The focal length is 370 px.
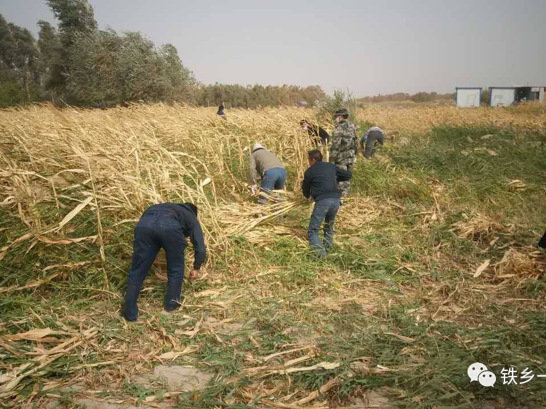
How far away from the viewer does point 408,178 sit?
7962 mm

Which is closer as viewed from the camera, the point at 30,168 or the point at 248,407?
the point at 248,407

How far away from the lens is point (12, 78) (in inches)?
1650

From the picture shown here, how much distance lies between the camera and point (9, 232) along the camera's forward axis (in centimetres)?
411

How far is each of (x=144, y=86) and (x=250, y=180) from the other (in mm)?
18066

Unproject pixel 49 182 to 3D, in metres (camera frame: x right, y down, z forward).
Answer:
(-2.90, -0.28, 4.67)

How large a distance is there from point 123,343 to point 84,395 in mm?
607

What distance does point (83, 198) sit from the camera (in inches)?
177

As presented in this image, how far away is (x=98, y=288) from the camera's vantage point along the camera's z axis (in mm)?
3892

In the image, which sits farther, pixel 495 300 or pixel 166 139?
pixel 166 139

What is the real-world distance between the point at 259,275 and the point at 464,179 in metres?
6.47

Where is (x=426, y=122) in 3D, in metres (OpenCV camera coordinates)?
(6.41, -3.46, 16.11)

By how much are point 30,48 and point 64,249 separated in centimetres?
5830

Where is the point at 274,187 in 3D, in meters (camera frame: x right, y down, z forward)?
(0.03, -0.31, 6.67)

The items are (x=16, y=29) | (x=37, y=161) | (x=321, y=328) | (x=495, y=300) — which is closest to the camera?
(x=321, y=328)

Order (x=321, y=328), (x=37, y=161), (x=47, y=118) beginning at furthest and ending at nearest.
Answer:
(x=47, y=118) → (x=37, y=161) → (x=321, y=328)

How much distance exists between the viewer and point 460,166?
977 centimetres

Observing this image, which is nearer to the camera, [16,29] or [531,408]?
[531,408]

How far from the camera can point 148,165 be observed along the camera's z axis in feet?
16.1

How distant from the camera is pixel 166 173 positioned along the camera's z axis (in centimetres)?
497

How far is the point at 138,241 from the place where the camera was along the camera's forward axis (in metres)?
3.49

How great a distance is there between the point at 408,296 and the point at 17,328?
3.88 metres

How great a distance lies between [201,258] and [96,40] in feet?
80.6
